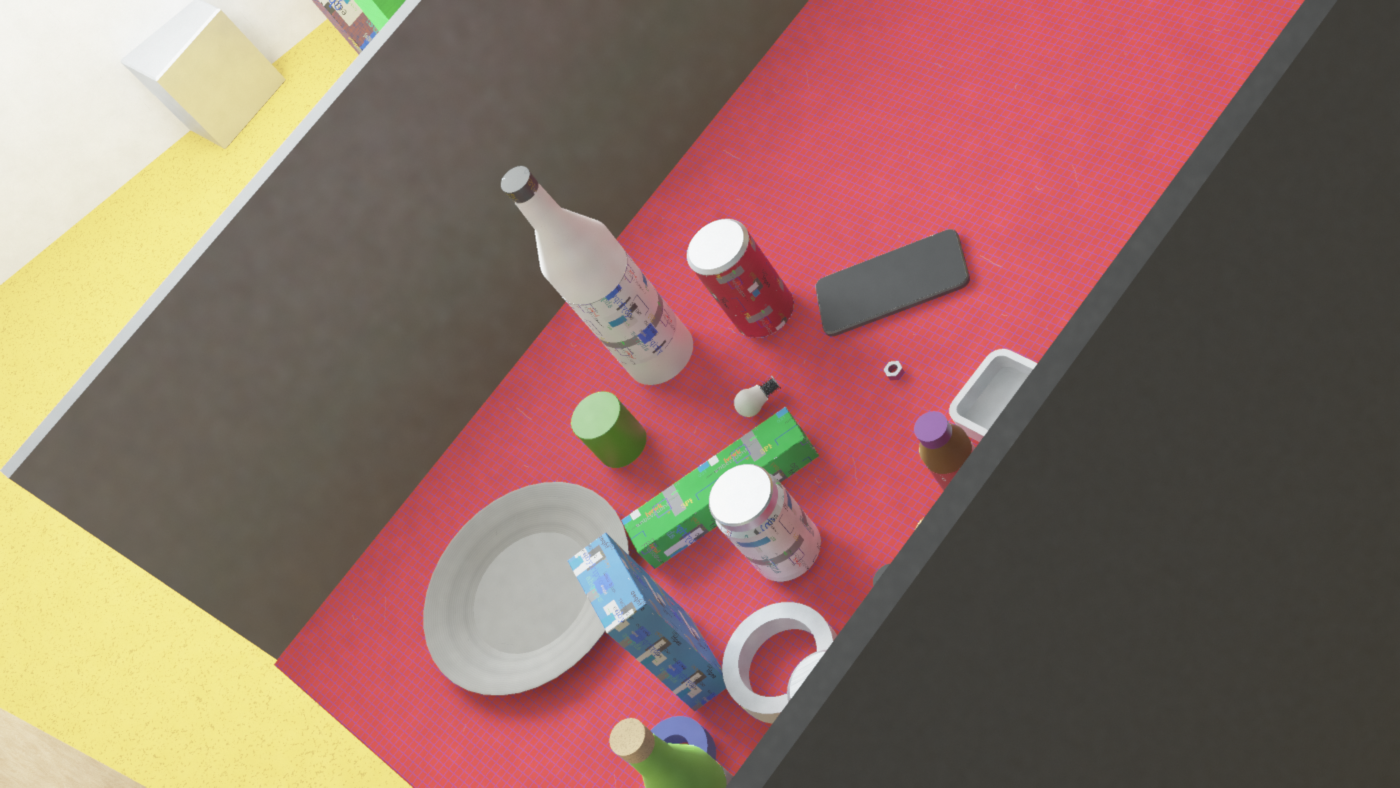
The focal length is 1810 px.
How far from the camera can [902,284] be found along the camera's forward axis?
70.24 inches

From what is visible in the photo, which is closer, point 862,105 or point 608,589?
point 608,589

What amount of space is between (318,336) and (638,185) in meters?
0.472

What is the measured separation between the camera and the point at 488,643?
5.835ft

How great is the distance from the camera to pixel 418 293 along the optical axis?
208.9cm

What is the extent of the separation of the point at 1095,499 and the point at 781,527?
18.24 inches

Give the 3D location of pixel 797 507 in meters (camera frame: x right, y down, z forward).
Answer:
(0.088, 0.102, 1.633)

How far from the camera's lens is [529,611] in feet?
5.831

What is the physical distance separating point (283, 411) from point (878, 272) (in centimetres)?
69.0

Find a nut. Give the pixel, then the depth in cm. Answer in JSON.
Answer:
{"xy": [891, 368], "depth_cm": 174.2}

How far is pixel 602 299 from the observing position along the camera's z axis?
1752mm

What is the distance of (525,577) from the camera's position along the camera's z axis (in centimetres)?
180.2

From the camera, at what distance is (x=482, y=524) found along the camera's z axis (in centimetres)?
184.8

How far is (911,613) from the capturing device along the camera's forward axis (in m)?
1.080

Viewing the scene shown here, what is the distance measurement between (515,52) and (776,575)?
2.416ft

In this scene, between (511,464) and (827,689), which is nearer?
(827,689)

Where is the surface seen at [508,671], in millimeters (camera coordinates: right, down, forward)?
(-184, 266, 1740)

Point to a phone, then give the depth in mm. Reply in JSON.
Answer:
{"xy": [892, 282], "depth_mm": 1791}

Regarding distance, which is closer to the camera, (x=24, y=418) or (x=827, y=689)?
(x=827, y=689)
